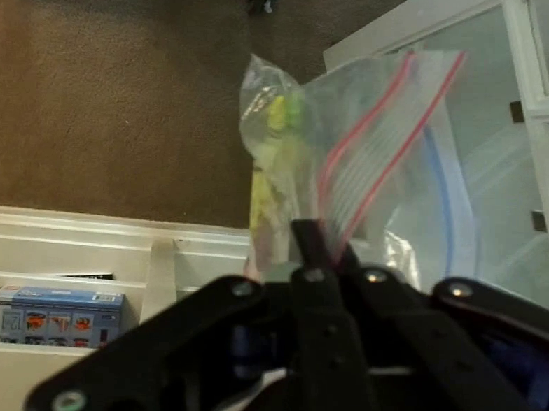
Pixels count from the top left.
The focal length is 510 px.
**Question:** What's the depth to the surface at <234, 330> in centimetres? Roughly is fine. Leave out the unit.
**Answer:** 12

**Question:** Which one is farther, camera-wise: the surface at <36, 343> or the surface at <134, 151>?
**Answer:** surface at <134, 151>

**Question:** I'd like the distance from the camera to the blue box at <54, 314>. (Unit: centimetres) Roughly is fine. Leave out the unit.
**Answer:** 75

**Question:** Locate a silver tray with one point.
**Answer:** Not in the image.

